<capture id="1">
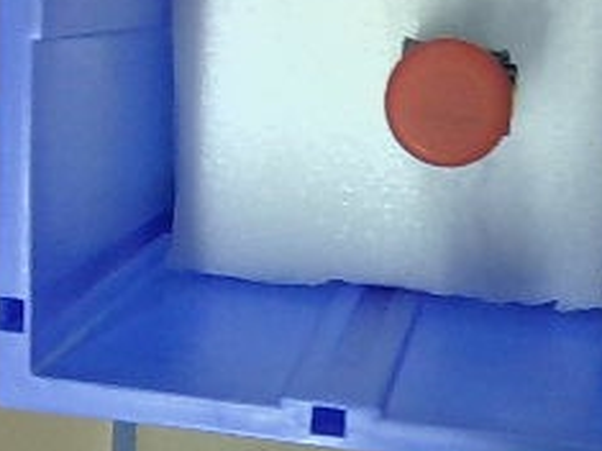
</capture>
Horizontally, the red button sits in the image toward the right.
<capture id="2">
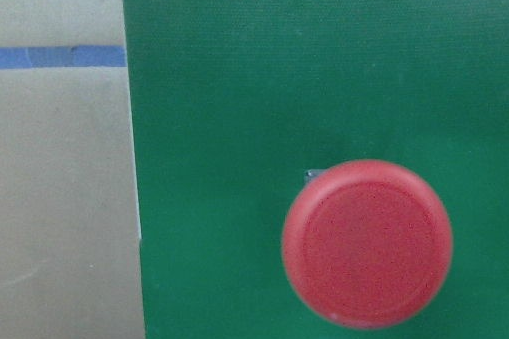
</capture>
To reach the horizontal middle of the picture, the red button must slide left.
